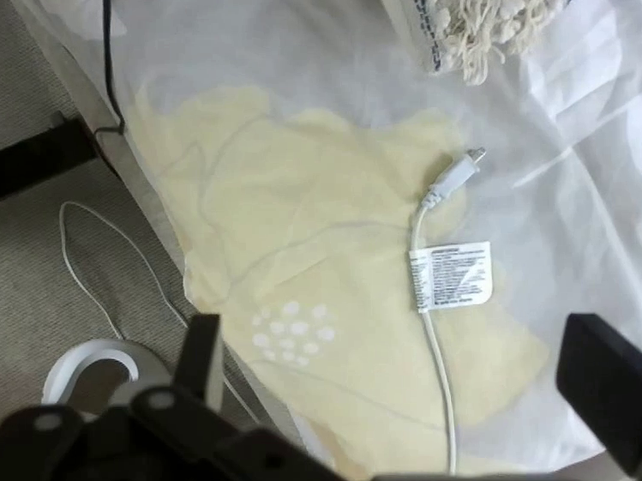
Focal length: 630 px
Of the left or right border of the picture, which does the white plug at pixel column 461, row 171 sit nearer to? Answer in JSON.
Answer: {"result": "right"}
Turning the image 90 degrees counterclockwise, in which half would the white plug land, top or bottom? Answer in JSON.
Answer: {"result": "top"}
